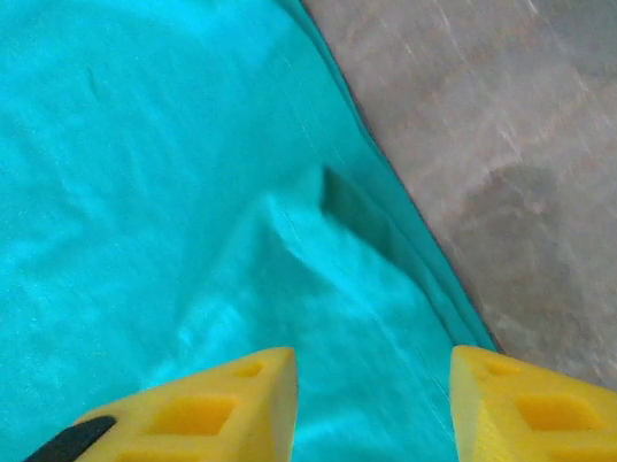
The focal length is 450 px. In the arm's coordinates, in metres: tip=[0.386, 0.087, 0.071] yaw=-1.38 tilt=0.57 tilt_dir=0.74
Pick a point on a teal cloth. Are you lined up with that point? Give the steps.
Teal cloth: at (151, 156)
Going straight down, the gripper lands at: (424, 313)
Error right in the picture ≈ -0.107 m
Error up in the picture ≈ 0.053 m
Picture right, in the arm's axes = (cos(yaw), sin(yaw)) = (cos(-1.38), sin(-1.38)) = (0.190, -0.982)
Picture up, in the arm's axes = (-sin(yaw), cos(yaw)) = (0.982, 0.190)
Move = error right · picture right + error up · picture up = -0.107 · (0.190, -0.982) + 0.053 · (0.982, 0.190) = (0.032, 0.115) m
New position = tip + move = (0.386, 0.087) + (0.032, 0.115) = (0.418, 0.202) m
Length of the move = √(0.032² + 0.115²) = 0.119 m
Lined up (within 0.02 m)? 0.119 ≥ 0.02, so no
